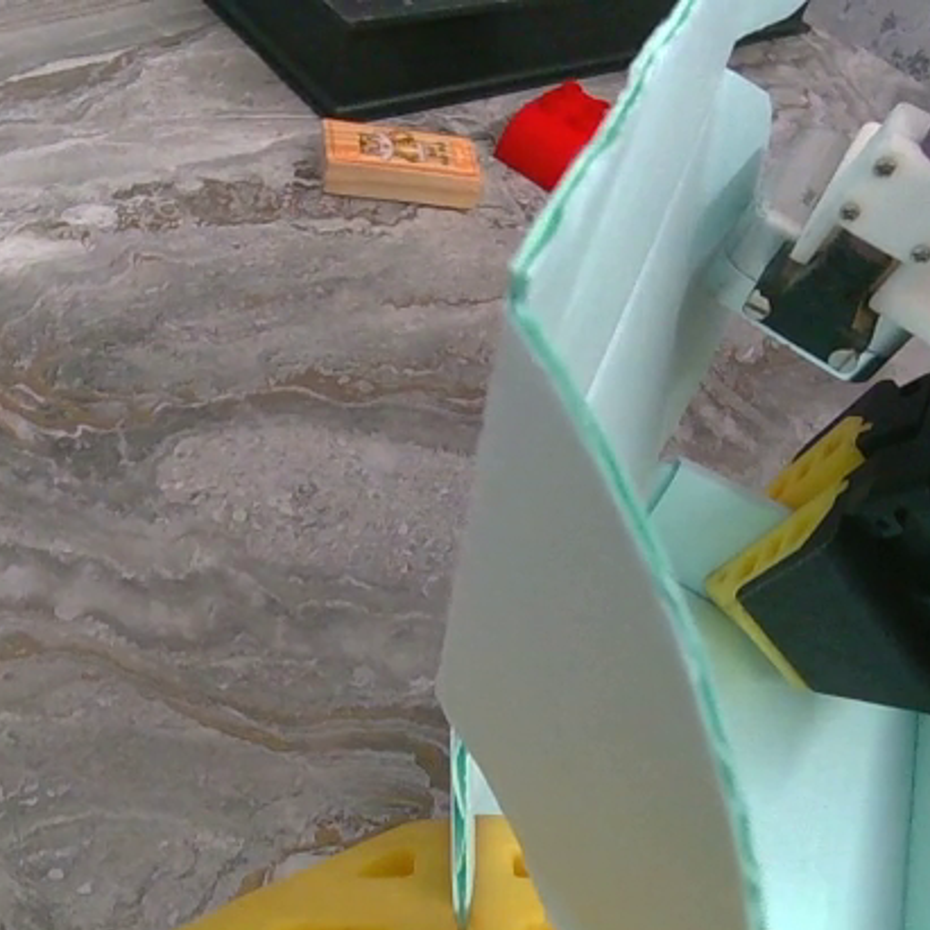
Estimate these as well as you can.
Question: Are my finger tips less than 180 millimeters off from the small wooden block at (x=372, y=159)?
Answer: no

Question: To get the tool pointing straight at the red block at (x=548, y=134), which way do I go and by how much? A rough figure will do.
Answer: right 38 millimeters / up 67 millimeters

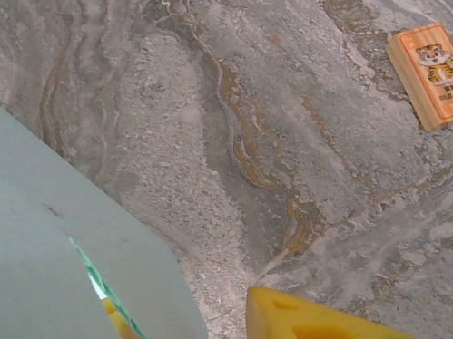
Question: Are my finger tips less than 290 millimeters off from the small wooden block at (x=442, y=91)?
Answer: yes

